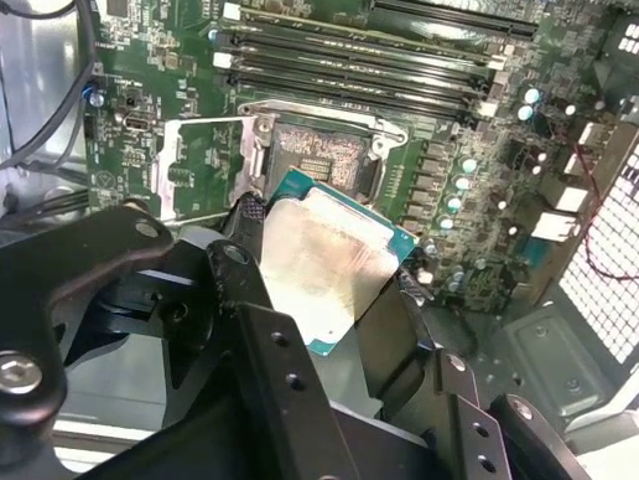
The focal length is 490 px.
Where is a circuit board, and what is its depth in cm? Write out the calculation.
Location: (393, 97)
Edges: (86, 117), (556, 155)
Size in pixels = √((556 - 86)² + (155 - 117)²) = 472 px
Real size ≈ 28.5 cm
Distance = focal length · real size / size in pixels = 490 · 28.5 / 472 = 29.6 cm
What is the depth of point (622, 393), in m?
0.23
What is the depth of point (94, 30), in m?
0.27
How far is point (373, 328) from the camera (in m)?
0.15
